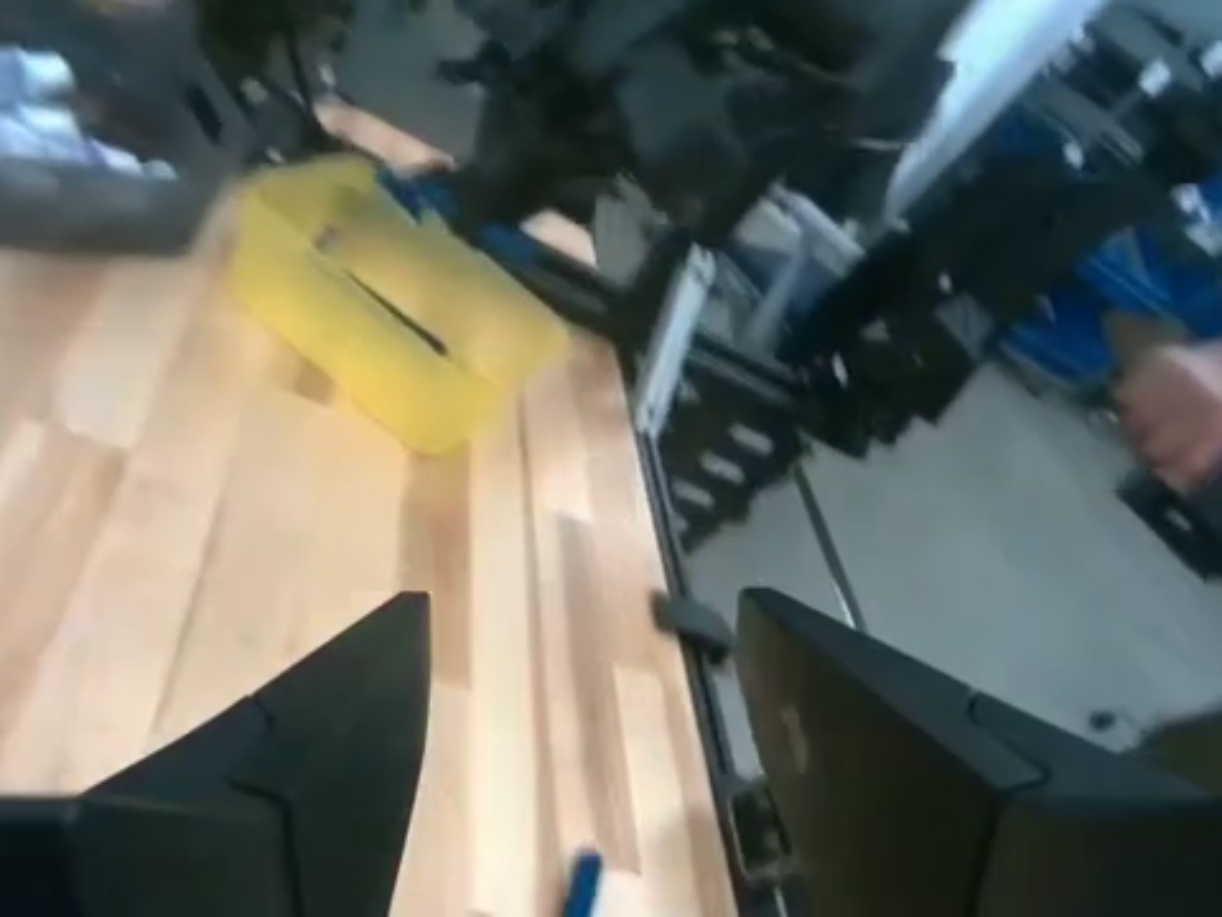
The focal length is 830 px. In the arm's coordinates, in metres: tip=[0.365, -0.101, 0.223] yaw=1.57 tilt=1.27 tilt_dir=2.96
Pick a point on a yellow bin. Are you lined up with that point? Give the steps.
Yellow bin: at (408, 380)
Going straight down, the gripper lands: below the picture
Gap right in the picture ≈ 0.026 m
Gap up in the picture ≈ 0.314 m
Picture right, in the arm's axes = (cos(yaw), sin(yaw)) = (cos(1.57), sin(1.57)) = (0.001, 1.000)
Picture up, in the arm's axes = (-sin(yaw), cos(yaw)) = (-1.000, 0.001)
Move = gap right × picture right + gap up × picture up = 0.026 × (0.001, 1.000) + 0.314 × (-1.000, 0.001) = (-0.314, 0.026) m
New position = tip + move = (0.365, -0.101) + (-0.314, 0.026) = (0.051, -0.075) m
Distance to move = √((-0.314)² + 0.026²) = 0.315 m
Lined up (within 0.02 m)? 0.315 ≥ 0.02, so no
